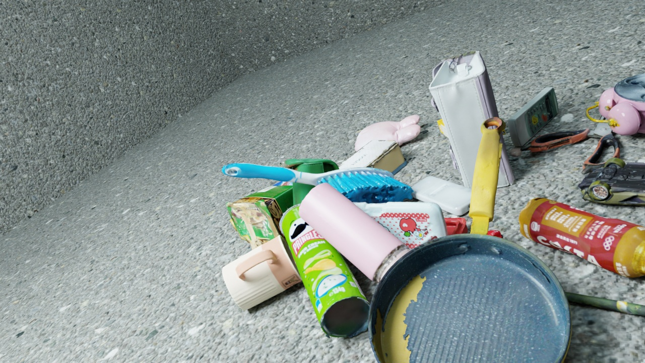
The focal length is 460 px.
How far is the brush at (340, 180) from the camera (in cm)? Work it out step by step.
Opposite edges: (231, 176), (403, 183)
Real span across the view: about 29.3 cm
Span in pixels = sqrt((403 - 231)^2 + (183 - 176)^2) = 172 px
Depth = focal length * real span / span in pixels = 460 * 29.3 / 172 = 78.4 cm
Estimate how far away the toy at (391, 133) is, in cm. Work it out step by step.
Opposite edges: (355, 141), (420, 127)
Real span across the view: about 15.4 cm
Span in pixels = sqrt((420 - 355)^2 + (141 - 127)^2) = 66 px
Depth = focal length * real span / span in pixels = 460 * 15.4 / 66 = 107.3 cm
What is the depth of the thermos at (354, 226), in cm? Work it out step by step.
Opposite edges: (309, 192), (392, 265)
Real span across the view: about 15.2 cm
Span in pixels = sqrt((392 - 309)^2 + (265 - 192)^2) = 111 px
Depth = focal length * real span / span in pixels = 460 * 15.2 / 111 = 63.0 cm
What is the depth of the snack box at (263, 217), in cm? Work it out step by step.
Opposite edges: (230, 221), (292, 196)
Real span across the view: about 12.9 cm
Span in pixels = sqrt((292 - 230)^2 + (221 - 196)^2) = 67 px
Depth = focal length * real span / span in pixels = 460 * 12.9 / 67 = 88.6 cm
